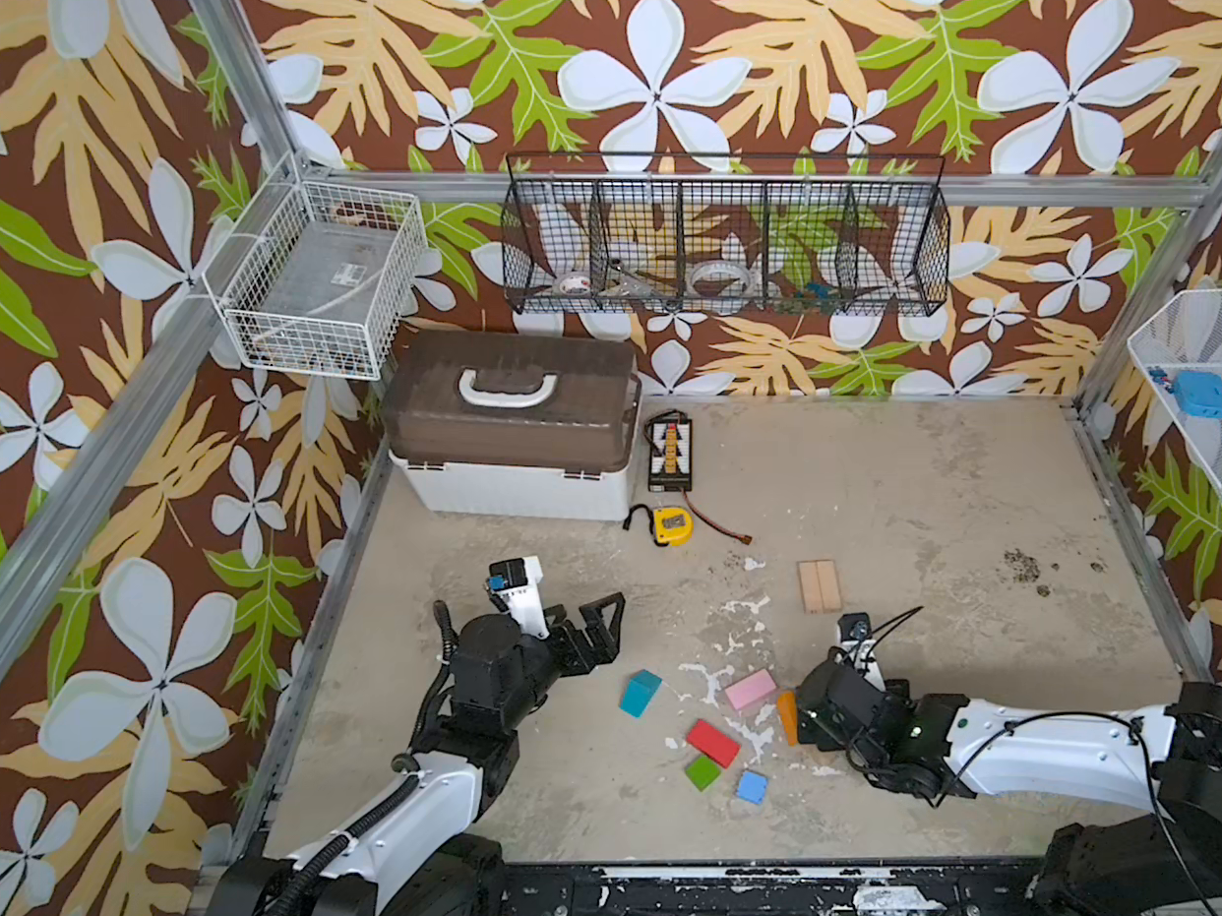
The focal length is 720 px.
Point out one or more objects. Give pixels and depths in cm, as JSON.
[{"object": "yellow tape measure", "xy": [673, 526], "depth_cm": 104.4}, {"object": "white wire basket", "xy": [318, 278], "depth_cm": 86.9}, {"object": "black wire basket", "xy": [683, 233], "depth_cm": 98.6}, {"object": "brown lid tool box", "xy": [477, 422], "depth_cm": 91.6}, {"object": "black base rail", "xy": [529, 906], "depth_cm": 75.2}, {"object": "red black cable", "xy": [747, 539], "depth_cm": 105.5}]
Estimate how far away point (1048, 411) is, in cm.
123.3
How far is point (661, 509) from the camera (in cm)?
107.7
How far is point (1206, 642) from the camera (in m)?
0.979
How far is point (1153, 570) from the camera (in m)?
1.082
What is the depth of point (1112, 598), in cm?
99.3
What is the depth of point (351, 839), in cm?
47.6
